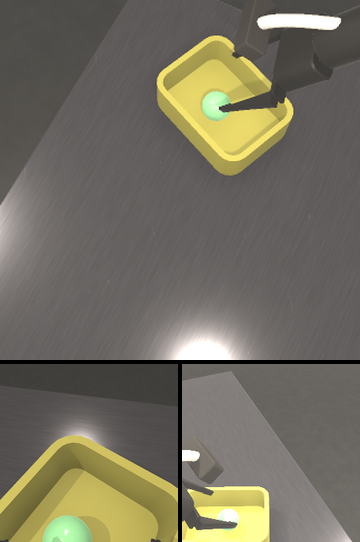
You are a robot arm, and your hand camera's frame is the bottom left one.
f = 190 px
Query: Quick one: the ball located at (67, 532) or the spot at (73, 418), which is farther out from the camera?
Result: spot at (73, 418)
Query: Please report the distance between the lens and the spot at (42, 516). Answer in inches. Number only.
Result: 7.1
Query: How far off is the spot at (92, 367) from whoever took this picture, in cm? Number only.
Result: 169.3
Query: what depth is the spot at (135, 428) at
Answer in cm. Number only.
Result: 24.1
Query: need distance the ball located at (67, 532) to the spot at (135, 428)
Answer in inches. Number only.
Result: 6.1
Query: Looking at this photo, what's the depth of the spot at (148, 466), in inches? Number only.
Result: 8.4
